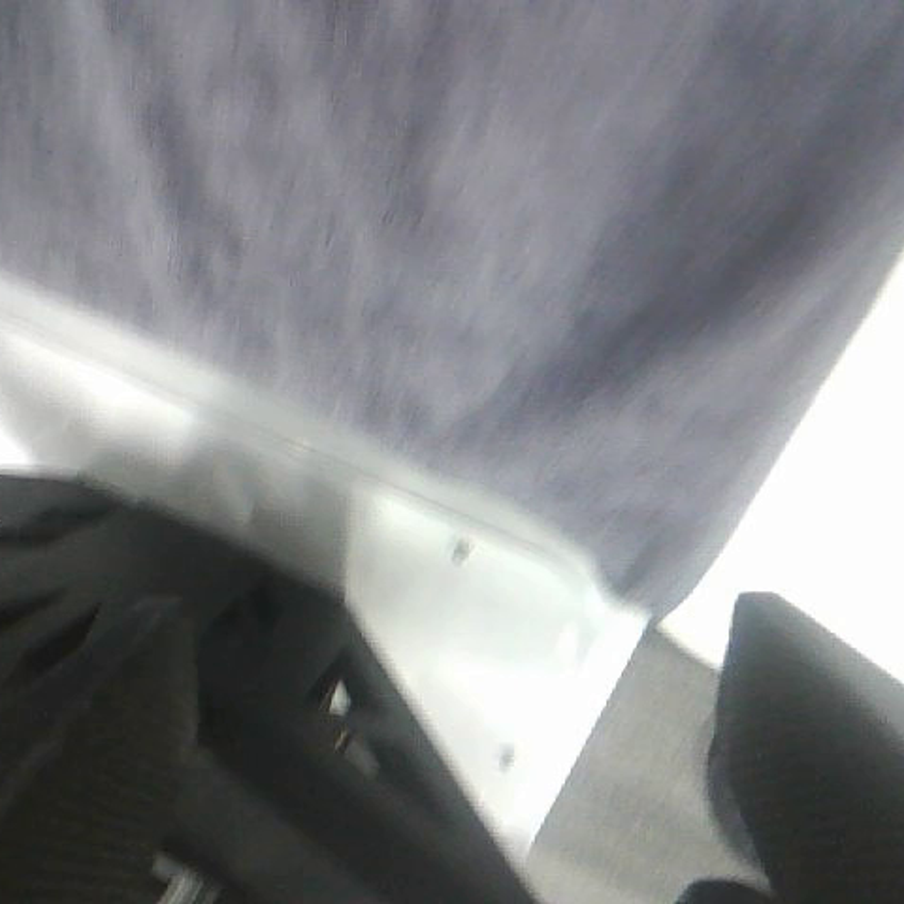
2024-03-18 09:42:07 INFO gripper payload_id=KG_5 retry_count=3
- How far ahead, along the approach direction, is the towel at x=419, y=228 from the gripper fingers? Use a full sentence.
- The approach depth from the fingertips to the towel at x=419, y=228 is about 4 inches.
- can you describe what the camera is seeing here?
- a large greyish purple fabric-like surface fills the top of the view, with a shiny white strip running along its lower edge. dark gripper parts show at the bottom left and bottom right, and the picture is a bit blurry with very bright white areas.
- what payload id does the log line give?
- KG_5
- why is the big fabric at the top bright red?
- it isn't red, the fabric at the top is a greyish purple.
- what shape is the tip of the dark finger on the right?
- tapered, with a narrow blunt end
